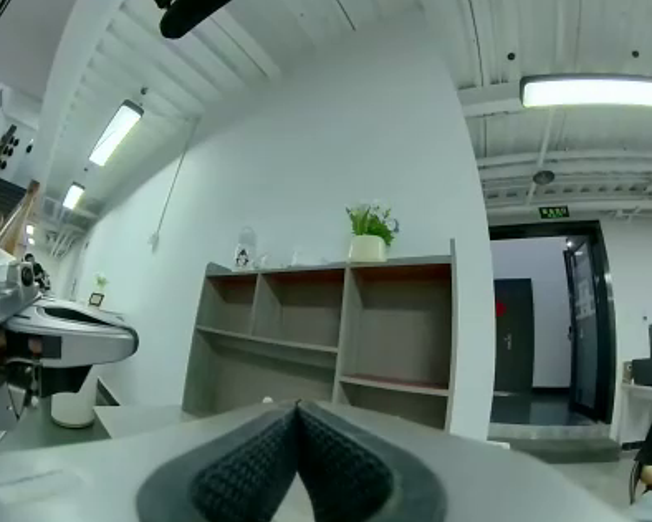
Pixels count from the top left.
What is the distance between the camera and the spot at pixel (149, 193), in cm? A rough figure will do. Answer in JSON.
Answer:
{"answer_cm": 200}
Which is closer to the camera if you compare the spot at pixel (389, 131) and the spot at pixel (217, 236)? Answer in JSON.
Answer:
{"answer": "spot at pixel (389, 131)"}
What's the camera's distance to the spot at pixel (232, 398), in cm? A rough figure will do. Answer in JSON.
Answer:
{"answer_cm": 82}
what is distance of the spot at pixel (263, 309) to the camera
(Unit: cm) A rough figure will do. Answer in JSON.
Answer:
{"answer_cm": 78}
Say how far the spot at pixel (217, 236) is from the spot at pixel (277, 383). (Unit: cm) A rough figure will do. Answer in JSON.
Answer:
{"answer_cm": 78}
